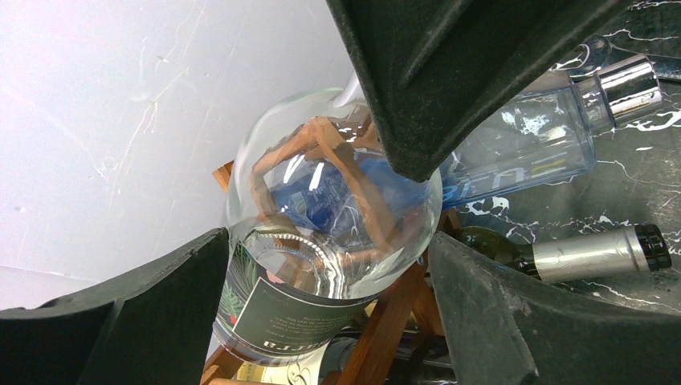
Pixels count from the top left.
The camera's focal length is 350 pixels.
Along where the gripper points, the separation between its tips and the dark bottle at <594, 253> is 2.9 cm.
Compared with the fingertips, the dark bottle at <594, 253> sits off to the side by 16.7 cm to the right.
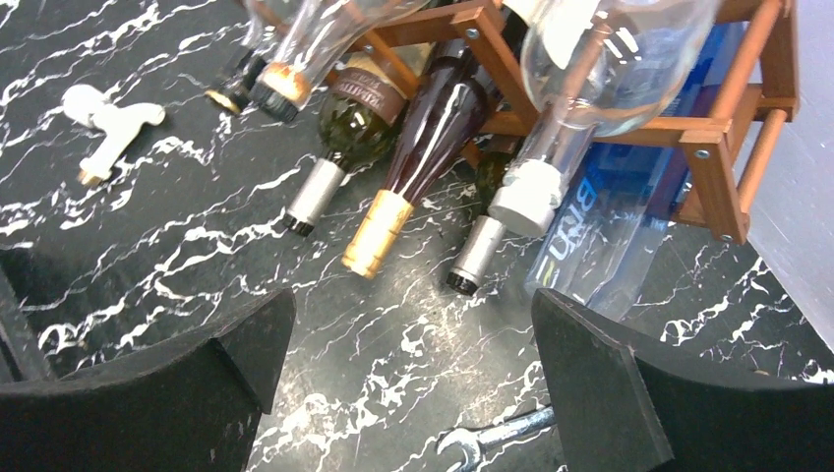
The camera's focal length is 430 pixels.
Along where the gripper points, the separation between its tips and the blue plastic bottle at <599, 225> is 12.5 cm.
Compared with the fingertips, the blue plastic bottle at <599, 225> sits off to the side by 13.6 cm to the right.
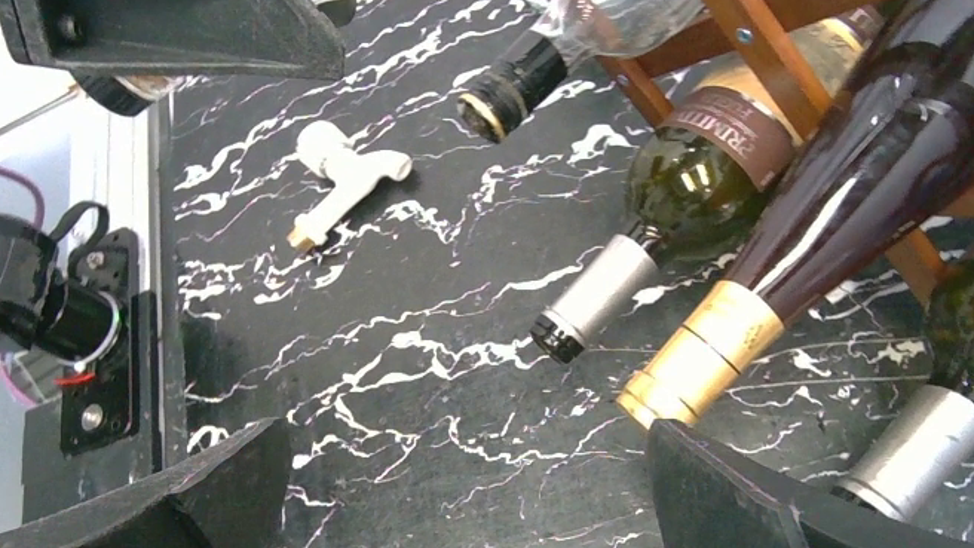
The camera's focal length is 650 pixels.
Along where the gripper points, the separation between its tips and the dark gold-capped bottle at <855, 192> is 10.7 cm.
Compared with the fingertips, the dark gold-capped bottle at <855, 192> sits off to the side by 14.0 cm to the right.
